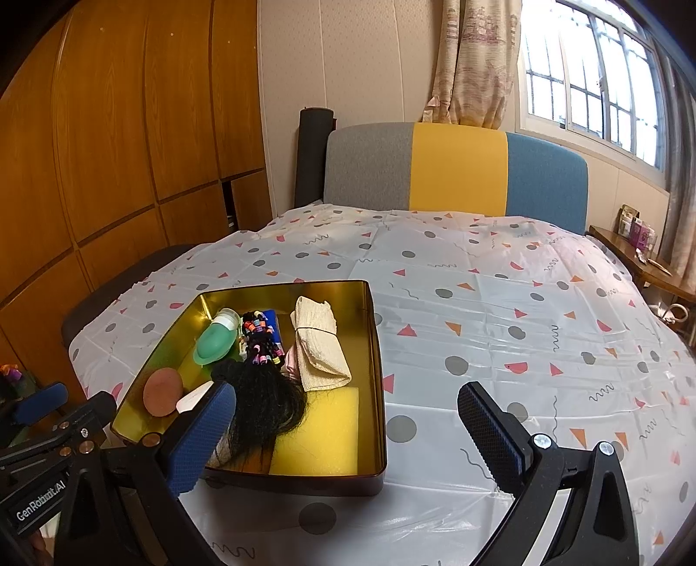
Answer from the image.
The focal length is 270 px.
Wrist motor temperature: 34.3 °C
Operator: Quick one: depth of point 277,363 (mm)? Roughly is fine.
Robot: I'd estimate 266 mm.
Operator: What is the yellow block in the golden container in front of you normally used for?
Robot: It looks like a sponge, which is normally used for washing or wiping things.
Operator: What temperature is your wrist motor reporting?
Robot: My wrist motor is reporting 34.3 °C.
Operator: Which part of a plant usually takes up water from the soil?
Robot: The roots
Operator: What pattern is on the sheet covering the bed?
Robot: It has scattered grey dots, pink and orange shapes, and small squiggly lines.
Operator: Compute the depth of the cream folded ribbed cloth at 320,348 in camera coordinates. (in mm) Roughly is fine.
Robot: The cream folded ribbed cloth at 320,348 sits about 243 mm away.
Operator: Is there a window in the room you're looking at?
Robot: Yes, there is a window at the upper right.
Operator: At what distance from the camera does the flat yellow sponge at 322,435 appear (mm)? Roughly is fine.
Robot: Estimated at 203 mm.
